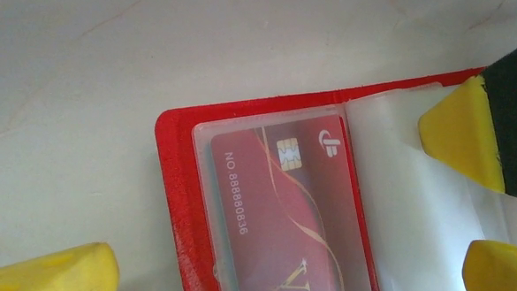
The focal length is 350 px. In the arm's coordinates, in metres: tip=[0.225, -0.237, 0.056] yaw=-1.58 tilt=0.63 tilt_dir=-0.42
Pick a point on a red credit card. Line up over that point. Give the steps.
Red credit card: pixel (284, 174)
Where the gripper would land: (269, 243)
Error right in the picture ≈ 0.007 m
Error up in the picture ≈ 0.023 m
Picture right, in the arm's axes = (cos(yaw), sin(yaw)) = (cos(-1.58), sin(-1.58)) = (-0.009, -1.000)
Picture up, in the arm's axes = (-sin(yaw), cos(yaw)) = (1.000, -0.009)
Move = error right × picture right + error up × picture up = 0.007 × (-0.009, -1.000) + 0.023 × (1.000, -0.009) = (0.023, -0.007) m
New position = tip + move = (0.225, -0.237) + (0.023, -0.007) = (0.248, -0.244) m
Distance to move = √(0.023² + (-0.007)²) = 0.024 m
Already lined up (within 0.02 m)? 0.024 ≥ 0.02, so no
